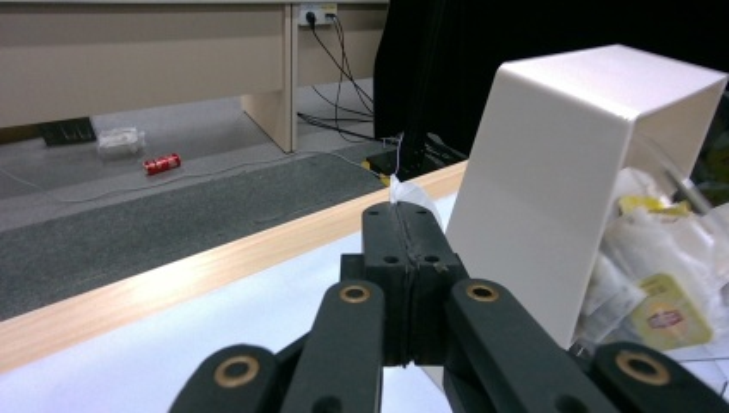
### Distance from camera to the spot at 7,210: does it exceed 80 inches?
nope

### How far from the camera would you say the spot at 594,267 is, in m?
approximately 0.179 meters

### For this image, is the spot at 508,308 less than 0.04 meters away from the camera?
nope

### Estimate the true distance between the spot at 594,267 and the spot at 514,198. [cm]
approximately 4.9 centimeters

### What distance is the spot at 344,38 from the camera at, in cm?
approximately 160.8 centimeters

